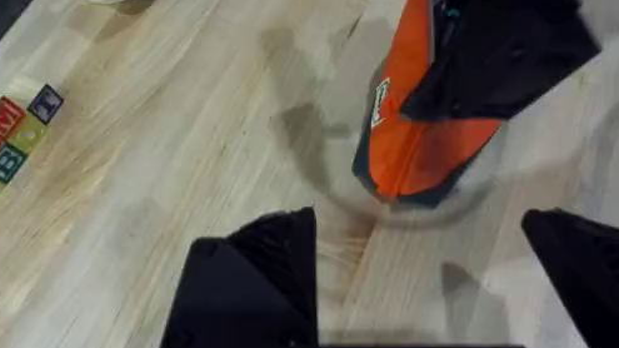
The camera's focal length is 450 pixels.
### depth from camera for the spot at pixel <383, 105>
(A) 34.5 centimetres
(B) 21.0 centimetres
A

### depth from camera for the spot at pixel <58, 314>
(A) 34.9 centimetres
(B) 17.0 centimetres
A

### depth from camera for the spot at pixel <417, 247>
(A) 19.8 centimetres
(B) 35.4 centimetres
B

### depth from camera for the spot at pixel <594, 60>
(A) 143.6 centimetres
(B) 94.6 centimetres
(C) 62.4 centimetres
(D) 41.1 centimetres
D

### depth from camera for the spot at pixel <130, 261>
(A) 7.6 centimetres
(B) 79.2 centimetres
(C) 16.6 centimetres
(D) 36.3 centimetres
D

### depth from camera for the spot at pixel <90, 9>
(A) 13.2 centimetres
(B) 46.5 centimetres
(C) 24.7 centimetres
B

